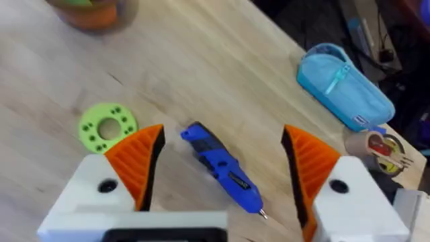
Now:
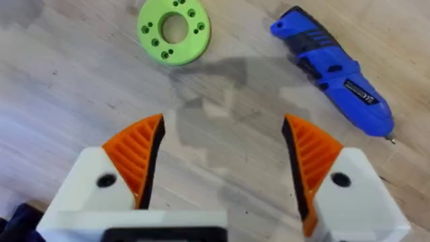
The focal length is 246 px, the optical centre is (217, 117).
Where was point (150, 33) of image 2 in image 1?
[89, 131]
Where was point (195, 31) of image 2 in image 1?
[126, 132]
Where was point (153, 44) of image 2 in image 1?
[90, 139]
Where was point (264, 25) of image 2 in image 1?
[176, 131]
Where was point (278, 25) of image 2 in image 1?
[185, 133]
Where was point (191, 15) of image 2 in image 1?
[124, 120]
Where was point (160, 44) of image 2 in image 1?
[96, 139]
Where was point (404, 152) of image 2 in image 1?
[273, 225]
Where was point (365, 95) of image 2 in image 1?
[242, 183]
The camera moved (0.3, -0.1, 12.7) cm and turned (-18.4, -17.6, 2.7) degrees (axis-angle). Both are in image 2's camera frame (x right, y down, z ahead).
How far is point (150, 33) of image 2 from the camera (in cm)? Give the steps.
Same point in image 1: (89, 131)
Lens distortion: small
Without the rotation = (89, 131) rotated by (18.4, 17.6, -2.7) degrees = (171, 57)
Parallax in y = 57 - 33 = 24 px
Pixels from centre = 57 - 117 = -60 px
Depth = (focal length · move down - pixels from centre · move ahead) / parallax = (246 · (-0.1) - (-60) · 12.7) / 24 = (-24.6 - (-762)) / 24 = 737.4 / 24 = 30.7 cm
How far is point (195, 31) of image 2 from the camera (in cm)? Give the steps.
Same point in image 1: (126, 132)
Lens distortion: small
Without the rotation = (126, 132) rotated by (18.4, 17.6, -2.7) degrees = (203, 55)
Parallax in y = 55 - 31 = 24 px
Pixels from centre = 55 - 117 = -62 px
Depth = (focal length · move down - pixels from centre · move ahead) / parallax = (246 · (-0.1) - (-62) · 12.7) / 24 = (-24.6 - (-787.4)) / 24 = 762.8 / 24 = 31.8 cm
